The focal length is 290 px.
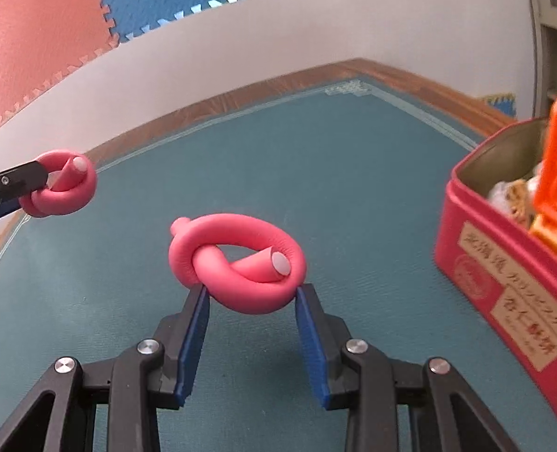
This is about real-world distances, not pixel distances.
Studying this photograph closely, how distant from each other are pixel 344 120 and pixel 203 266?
304 millimetres

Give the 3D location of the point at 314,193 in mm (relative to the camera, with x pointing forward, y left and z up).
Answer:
(250, -32, 28)

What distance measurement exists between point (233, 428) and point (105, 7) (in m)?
0.822

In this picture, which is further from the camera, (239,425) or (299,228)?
(299,228)

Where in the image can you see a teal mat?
(351, 190)

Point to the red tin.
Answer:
[528,297]

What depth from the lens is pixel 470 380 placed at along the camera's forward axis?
4.14 inches

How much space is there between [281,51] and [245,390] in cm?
69.3

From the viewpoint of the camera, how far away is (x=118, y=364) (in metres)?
0.064

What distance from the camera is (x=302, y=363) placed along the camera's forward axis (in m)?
0.143

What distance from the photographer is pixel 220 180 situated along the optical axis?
12.16 inches

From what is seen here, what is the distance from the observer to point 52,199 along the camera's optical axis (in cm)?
13.0

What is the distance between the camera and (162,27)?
514 mm

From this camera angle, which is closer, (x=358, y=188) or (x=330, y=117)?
(x=358, y=188)

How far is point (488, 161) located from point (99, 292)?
1.079 ft

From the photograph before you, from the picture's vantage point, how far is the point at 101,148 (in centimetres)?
63.0

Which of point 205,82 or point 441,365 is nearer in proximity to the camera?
point 441,365

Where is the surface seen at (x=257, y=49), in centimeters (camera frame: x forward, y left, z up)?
(59.2, 4.1, 42.1)

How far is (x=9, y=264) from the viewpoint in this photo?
0.327 meters
